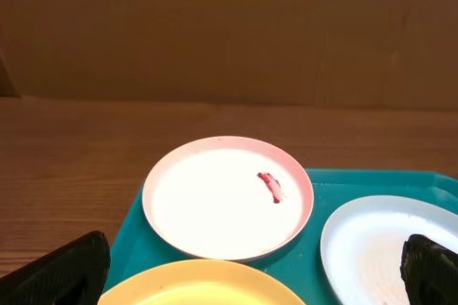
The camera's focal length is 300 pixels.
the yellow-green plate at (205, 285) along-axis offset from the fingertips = 10.4 centimeters
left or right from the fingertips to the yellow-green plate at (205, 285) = Left
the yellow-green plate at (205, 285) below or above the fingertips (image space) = Below
